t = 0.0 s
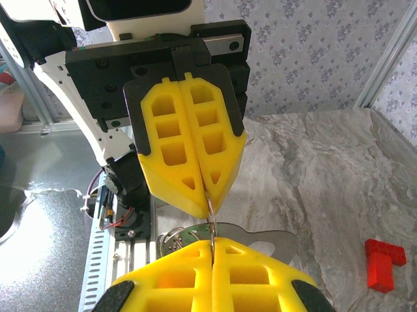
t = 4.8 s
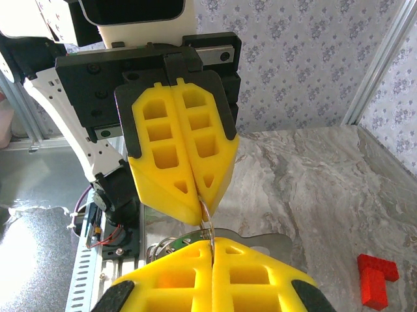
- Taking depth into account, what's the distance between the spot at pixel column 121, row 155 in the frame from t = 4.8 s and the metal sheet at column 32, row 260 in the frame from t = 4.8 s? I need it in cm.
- 26.4 cm
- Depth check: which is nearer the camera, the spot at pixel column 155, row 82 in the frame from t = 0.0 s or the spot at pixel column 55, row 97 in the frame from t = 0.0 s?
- the spot at pixel column 155, row 82 in the frame from t = 0.0 s
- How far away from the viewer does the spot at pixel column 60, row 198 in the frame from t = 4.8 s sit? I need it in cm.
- 58.2 cm
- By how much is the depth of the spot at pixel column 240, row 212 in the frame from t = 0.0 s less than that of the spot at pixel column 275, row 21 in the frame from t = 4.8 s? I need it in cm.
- 8.7 cm
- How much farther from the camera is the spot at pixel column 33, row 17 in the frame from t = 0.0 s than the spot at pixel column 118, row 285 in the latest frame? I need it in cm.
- 25.2 cm
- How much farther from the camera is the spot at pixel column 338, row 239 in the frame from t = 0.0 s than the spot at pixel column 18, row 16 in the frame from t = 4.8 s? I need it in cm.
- 22.5 cm
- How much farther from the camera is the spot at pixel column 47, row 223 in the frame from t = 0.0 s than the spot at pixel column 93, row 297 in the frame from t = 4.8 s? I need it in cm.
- 8.8 cm
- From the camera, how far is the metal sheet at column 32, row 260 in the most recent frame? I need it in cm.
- 47.7 cm
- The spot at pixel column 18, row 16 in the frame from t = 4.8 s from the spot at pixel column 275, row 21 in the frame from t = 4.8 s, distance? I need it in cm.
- 55.3 cm
